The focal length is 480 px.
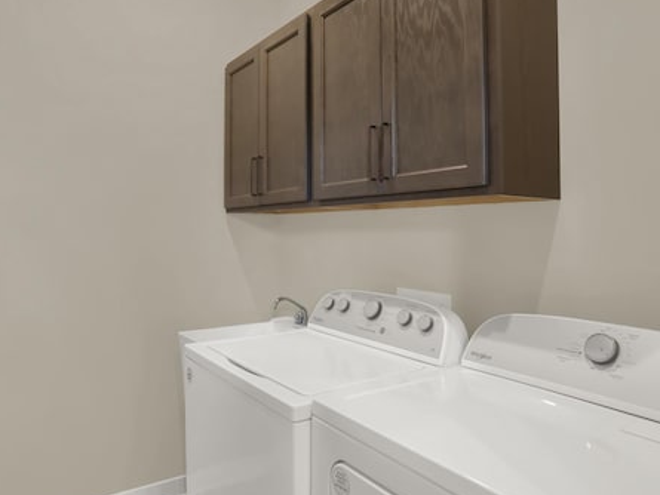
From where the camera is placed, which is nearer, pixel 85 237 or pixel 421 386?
pixel 421 386

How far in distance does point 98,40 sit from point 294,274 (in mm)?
1427

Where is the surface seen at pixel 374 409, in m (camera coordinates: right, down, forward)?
(0.09, 0.35, 1.06)

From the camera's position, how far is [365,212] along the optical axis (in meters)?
2.04

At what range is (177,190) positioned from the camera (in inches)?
89.9

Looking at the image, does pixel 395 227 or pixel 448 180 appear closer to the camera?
pixel 448 180

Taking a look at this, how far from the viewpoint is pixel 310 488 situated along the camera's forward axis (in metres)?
1.12

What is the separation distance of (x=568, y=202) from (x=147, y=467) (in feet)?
6.91

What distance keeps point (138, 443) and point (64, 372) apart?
1.61 feet

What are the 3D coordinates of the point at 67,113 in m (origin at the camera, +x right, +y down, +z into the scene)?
(-1.14, -0.58, 2.00)

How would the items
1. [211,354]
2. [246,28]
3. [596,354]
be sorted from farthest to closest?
[246,28], [211,354], [596,354]

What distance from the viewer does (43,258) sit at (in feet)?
6.44

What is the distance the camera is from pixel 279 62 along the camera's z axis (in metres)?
1.93

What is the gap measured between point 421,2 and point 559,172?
614 mm

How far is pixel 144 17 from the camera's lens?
7.16ft

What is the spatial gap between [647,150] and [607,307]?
40 cm

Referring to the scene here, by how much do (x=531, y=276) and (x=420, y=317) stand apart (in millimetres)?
350

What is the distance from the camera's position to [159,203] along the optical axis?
2233 mm

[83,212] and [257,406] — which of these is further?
[83,212]

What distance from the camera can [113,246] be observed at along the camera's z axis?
212 centimetres

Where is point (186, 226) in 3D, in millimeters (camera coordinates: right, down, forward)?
(-707, -106, 2310)

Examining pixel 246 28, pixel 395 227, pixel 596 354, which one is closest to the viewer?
pixel 596 354

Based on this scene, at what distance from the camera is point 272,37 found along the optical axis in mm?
1973
